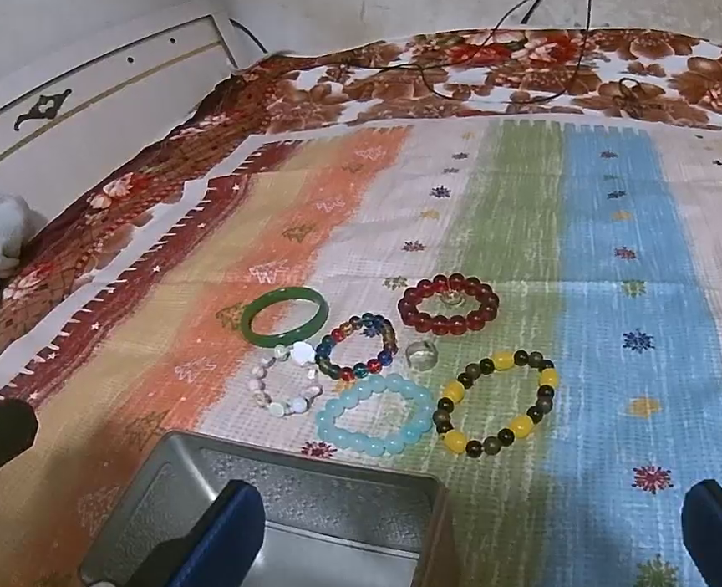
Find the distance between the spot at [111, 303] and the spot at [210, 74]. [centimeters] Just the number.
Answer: 89.4
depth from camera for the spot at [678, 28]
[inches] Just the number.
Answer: 32.9
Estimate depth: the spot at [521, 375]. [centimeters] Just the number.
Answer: 31.2
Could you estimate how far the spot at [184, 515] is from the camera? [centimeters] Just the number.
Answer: 23.7
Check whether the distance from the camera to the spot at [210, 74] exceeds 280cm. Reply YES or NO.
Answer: NO
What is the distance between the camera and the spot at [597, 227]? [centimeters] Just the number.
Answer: 43.7
